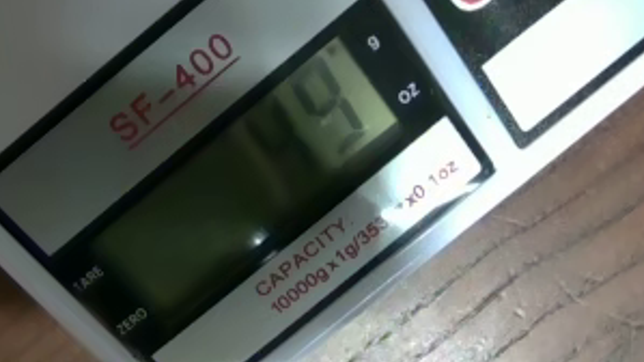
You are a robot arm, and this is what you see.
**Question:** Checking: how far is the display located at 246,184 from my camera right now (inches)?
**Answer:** 4.5 in

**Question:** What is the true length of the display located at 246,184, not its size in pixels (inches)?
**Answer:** 2.0 in

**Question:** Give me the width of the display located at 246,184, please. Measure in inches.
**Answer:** 0.8 in

